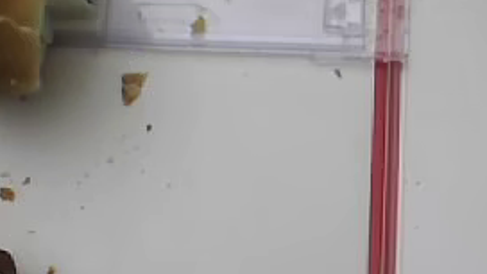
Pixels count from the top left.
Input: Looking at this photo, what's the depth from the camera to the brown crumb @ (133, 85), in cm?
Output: 33.4 cm.
